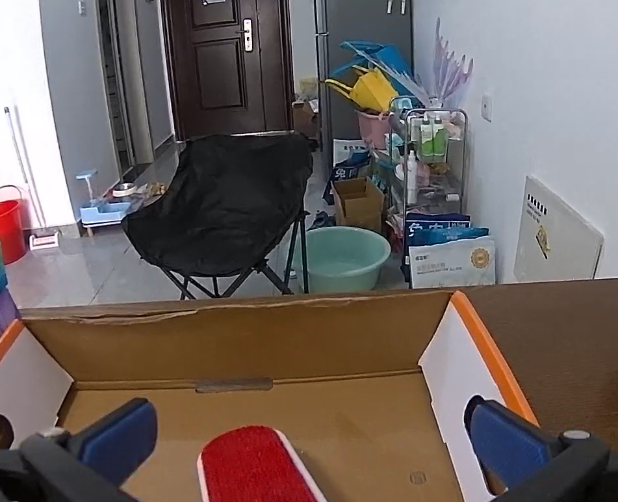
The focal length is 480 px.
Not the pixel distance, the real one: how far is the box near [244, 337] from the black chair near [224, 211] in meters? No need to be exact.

1.3 m.

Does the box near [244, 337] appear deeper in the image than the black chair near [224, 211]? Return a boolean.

False

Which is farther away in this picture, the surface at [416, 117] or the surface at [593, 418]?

The surface at [416, 117].

